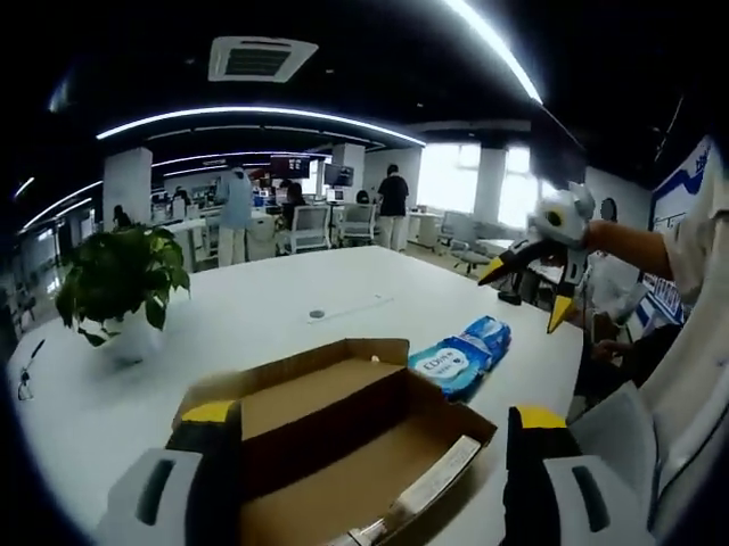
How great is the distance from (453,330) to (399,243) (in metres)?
3.51

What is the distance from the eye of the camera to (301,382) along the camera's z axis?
35.0 cm

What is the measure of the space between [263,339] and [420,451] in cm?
38.9

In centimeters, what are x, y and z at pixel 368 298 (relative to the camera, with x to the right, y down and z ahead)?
(-2.2, 0.4, 71.8)

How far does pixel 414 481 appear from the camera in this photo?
233 millimetres

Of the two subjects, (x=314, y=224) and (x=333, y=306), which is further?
(x=314, y=224)

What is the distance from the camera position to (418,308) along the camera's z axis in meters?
0.69

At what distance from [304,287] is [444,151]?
5.24 meters

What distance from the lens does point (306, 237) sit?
101.86 inches

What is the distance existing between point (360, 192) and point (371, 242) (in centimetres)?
88.8

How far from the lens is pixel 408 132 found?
14.258 feet

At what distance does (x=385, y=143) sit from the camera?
5225 millimetres

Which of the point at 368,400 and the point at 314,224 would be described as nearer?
the point at 368,400

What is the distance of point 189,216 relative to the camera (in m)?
3.60

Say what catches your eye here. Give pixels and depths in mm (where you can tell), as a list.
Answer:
- potted plant (120, 279)
- blue pack (461, 355): 425 mm

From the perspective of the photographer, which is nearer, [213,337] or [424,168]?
[213,337]

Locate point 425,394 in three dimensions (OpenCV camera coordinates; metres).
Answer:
(0.066, 0.129, 0.298)

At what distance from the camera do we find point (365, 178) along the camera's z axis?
238.22 inches
